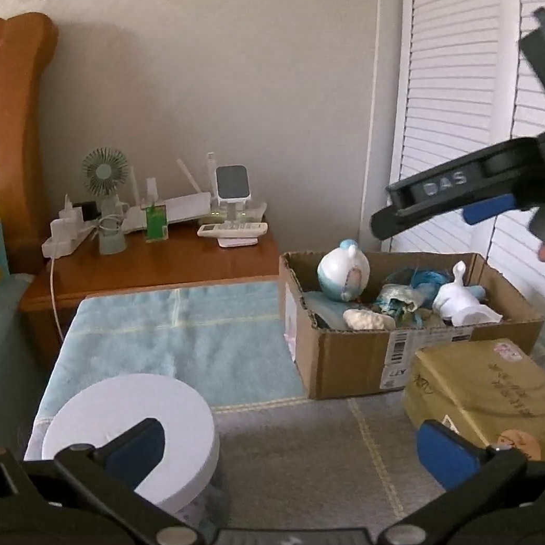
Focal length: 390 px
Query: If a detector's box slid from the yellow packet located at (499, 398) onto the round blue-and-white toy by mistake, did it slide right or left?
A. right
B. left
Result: B. left
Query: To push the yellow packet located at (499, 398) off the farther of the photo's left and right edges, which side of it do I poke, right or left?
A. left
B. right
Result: B. right
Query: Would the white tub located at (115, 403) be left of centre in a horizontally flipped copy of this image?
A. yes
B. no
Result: B. no
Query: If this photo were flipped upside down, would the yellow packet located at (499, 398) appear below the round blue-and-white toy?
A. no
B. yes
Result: A. no
